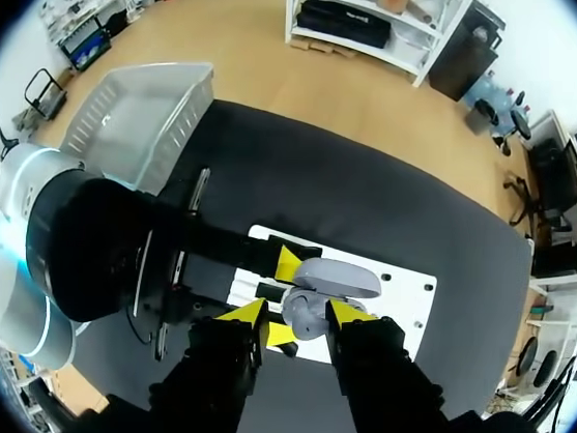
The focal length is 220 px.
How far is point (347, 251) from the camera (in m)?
0.304
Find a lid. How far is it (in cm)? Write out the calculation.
Position in the image: (338, 280)
Edges: (296, 271), (381, 288)
Apparent size = √((381 - 296)² + (288 - 271)²) = 87 px
Actual size ≈ 4.6 cm
Distance = focal length × actual size / apparent size = 220 × 4.6 / 87 = 11.6 cm
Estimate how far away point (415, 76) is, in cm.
136.4
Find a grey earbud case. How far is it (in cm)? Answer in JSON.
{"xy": [308, 311], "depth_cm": 11.2}
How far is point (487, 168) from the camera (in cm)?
131.9
